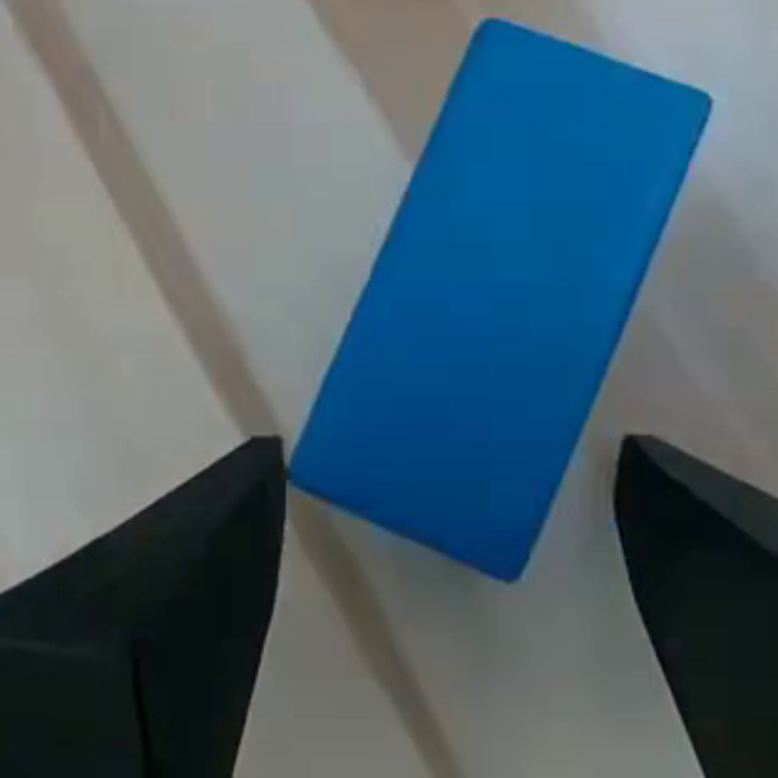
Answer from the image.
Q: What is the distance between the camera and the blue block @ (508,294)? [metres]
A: 0.107 metres
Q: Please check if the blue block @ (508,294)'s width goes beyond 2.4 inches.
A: no
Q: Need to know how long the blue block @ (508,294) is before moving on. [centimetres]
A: 6.9 centimetres
